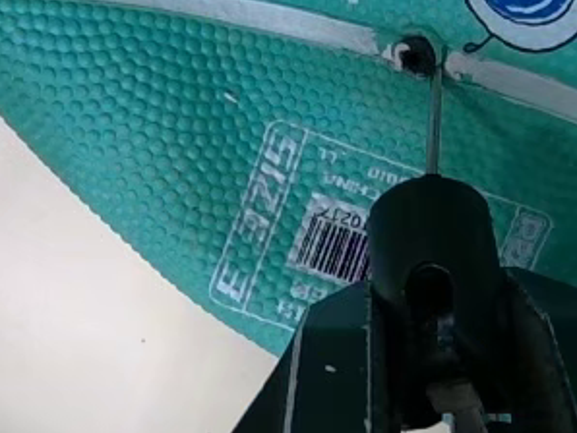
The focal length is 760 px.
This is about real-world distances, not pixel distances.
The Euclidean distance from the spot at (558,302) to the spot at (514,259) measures 3.1 cm.
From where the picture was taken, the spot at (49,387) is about 22.4 cm away.
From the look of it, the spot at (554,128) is 10.9 cm from the camera.
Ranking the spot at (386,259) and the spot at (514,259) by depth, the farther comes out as the spot at (514,259).
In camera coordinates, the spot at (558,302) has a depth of 8.4 cm.
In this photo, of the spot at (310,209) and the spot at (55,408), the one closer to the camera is the spot at (310,209).
